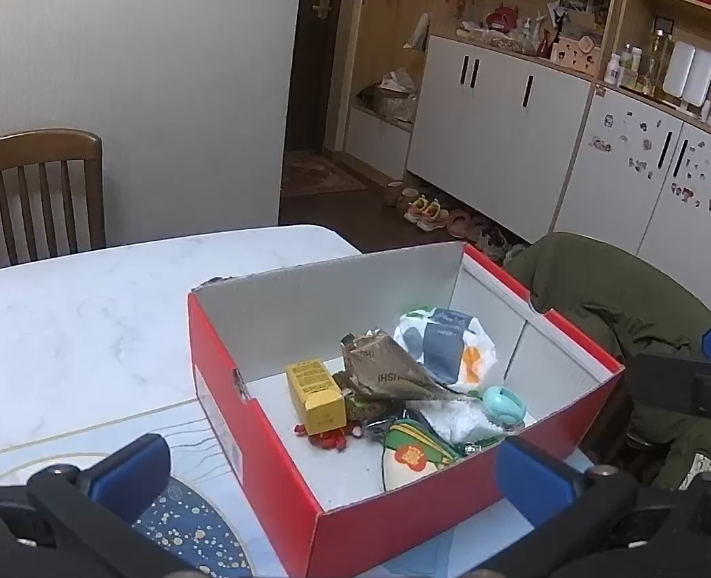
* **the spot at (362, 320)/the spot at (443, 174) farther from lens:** the spot at (443, 174)
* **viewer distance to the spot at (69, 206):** 103.6 centimetres
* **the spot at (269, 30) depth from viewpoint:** 120.6 centimetres
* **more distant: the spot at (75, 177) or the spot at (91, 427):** the spot at (75, 177)
